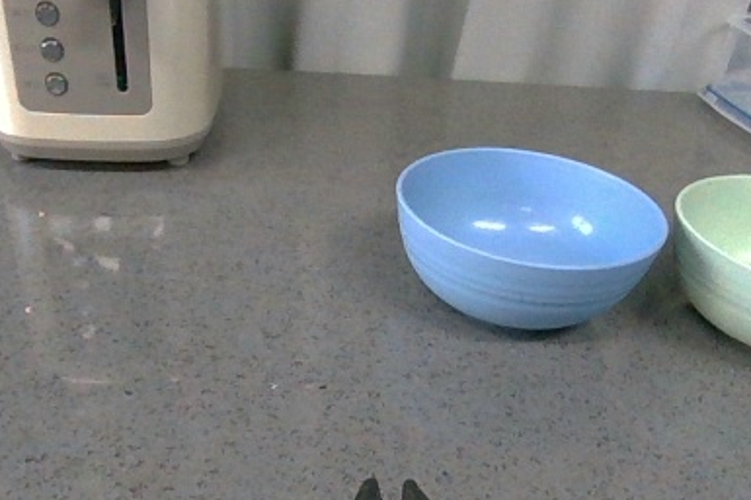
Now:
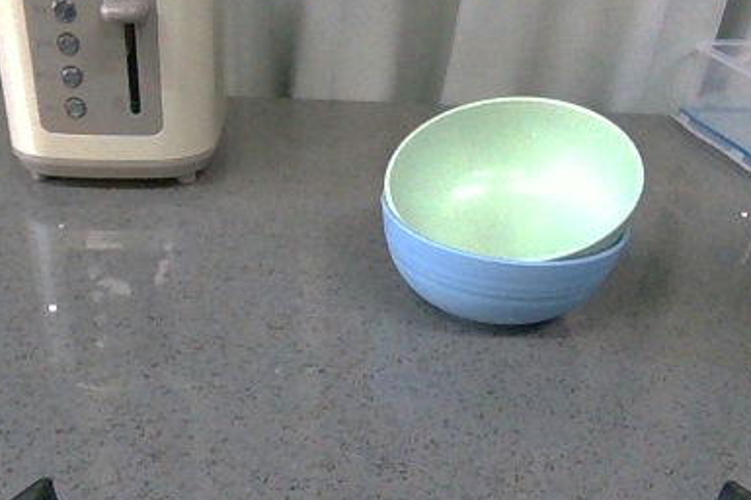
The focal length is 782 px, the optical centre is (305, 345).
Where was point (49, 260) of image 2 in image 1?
[27, 254]
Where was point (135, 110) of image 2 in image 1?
[122, 87]
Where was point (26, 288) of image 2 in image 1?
[0, 286]
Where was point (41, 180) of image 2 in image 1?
[22, 162]
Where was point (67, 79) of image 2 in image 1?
[46, 52]
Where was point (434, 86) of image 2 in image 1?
[445, 59]
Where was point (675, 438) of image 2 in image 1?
[714, 471]
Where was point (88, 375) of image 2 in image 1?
[64, 391]
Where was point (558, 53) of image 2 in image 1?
[578, 25]
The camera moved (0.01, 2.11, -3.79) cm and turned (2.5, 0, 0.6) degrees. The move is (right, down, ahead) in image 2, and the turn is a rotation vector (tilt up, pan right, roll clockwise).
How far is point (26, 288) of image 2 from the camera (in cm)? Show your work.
In image 1: (0, 286)
Lens distortion: small
Without the rotation = (0, 286) rotated by (-2.5, 0, -0.6) degrees = (0, 323)
Parallax in y = 323 - 288 = 35 px
Pixels from centre = 323 - 345 = -22 px
Depth = (focal length * move down - pixels from centre * move ahead) / parallax = (782 * 2.11 - (-22) * (-3.79)) / 35 = (1650.02 - 83.38) / 35 = 1566.64 / 35 = 44.8 cm
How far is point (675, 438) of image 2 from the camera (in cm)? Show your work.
In image 1: (714, 471)
Lens distortion: small
Without the rotation = (714, 471) rotated by (-2.5, 0, -0.6) degrees = (719, 502)
Parallax in y = 502 - 438 = 64 px
Pixels from centre = 502 - 345 = 157 px
Depth = (focal length * move down - pixels from centre * move ahead) / parallax = (782 * 2.11 - 157 * (-3.79)) / 64 = (1650.02 - (-595.03)) / 64 = 2245.05 / 64 = 35.1 cm
